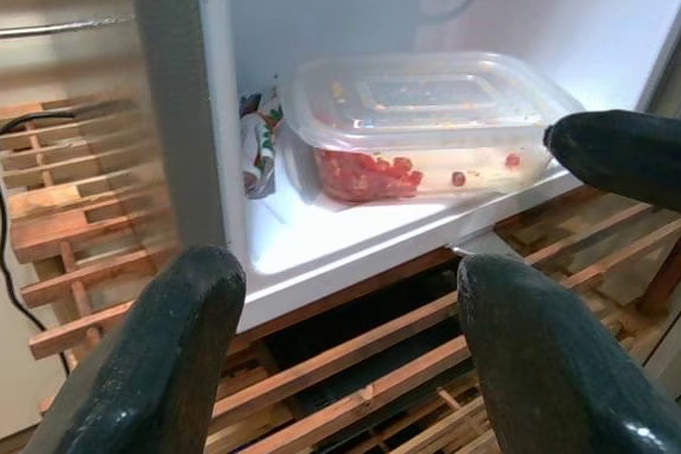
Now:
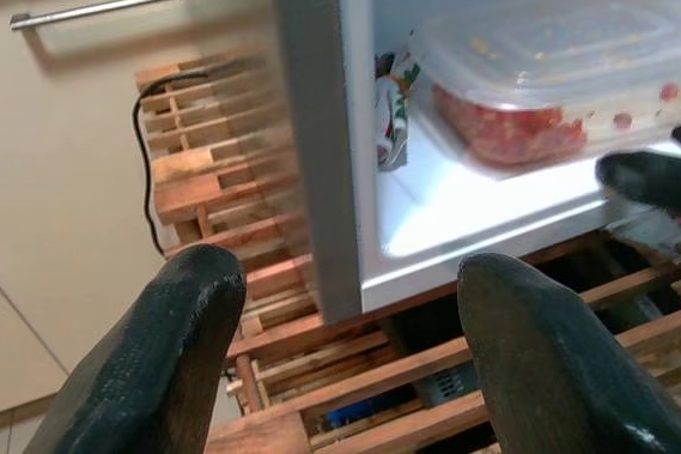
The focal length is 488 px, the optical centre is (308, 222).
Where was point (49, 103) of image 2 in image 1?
out of view
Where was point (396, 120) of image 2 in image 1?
[264, 150]
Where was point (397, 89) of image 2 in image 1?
[264, 124]
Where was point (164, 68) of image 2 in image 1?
[25, 106]
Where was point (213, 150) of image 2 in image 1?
[80, 186]
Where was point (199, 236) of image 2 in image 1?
[62, 272]
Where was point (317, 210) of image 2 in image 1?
[186, 225]
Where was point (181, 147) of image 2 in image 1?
[43, 184]
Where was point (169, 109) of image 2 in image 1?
[29, 147]
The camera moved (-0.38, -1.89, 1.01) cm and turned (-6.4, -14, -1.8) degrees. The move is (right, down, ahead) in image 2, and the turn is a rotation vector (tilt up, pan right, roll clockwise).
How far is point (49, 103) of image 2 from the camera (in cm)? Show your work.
In image 1: out of view, so can't triangulate
Depth ~ 56.3 cm
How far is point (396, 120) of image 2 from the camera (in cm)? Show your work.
In image 1: (264, 150)
Lens distortion: small
Corrected for the turn = (264, 150) rotated by (6.4, 14, 1.8) degrees = (388, 93)
Parallax in y = 93 - 120 = -27 px
Pixels from centre = 93 - 222 = -129 px
Depth = (focal length * move down - pixels from centre * move ahead) / parallax = (488 * (-1.89) - (-129) * 1.01) / (-27) = (-922.32 - (-130.29)) / (-27) = -792.03 / (-27) = 29.3 cm
